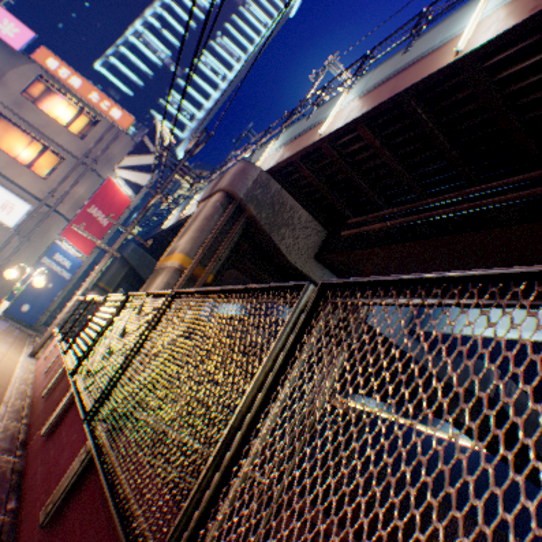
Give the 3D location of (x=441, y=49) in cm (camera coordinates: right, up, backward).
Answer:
(381, 493, -909)

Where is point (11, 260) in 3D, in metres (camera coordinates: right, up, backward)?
(-12.83, 0.68, -22.80)

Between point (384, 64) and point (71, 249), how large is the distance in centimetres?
2039

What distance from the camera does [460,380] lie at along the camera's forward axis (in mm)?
19843

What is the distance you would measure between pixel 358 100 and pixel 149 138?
18.4 m

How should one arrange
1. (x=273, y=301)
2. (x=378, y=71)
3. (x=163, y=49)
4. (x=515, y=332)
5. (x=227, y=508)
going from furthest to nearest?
(x=163, y=49) > (x=515, y=332) > (x=378, y=71) > (x=273, y=301) > (x=227, y=508)

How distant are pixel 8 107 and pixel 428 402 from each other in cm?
2616

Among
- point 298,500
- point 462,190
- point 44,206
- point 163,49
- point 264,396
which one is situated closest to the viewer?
point 264,396

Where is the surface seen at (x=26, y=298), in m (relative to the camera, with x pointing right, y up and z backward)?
(-12.79, -1.29, -24.26)

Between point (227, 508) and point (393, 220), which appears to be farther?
point (393, 220)

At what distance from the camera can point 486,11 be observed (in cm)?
826

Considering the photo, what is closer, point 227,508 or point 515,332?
point 227,508

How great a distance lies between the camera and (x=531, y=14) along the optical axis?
6.76 metres

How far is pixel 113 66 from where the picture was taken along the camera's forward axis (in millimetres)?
52650

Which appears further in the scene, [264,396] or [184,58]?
[184,58]

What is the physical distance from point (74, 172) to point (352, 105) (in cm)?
1805

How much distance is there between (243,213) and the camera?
15.9 m

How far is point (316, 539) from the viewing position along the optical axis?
15.5 m

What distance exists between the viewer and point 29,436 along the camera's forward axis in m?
6.58

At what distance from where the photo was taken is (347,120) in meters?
11.5

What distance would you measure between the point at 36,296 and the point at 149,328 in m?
23.9

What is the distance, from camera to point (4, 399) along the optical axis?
803cm

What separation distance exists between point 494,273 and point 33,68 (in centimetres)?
2853
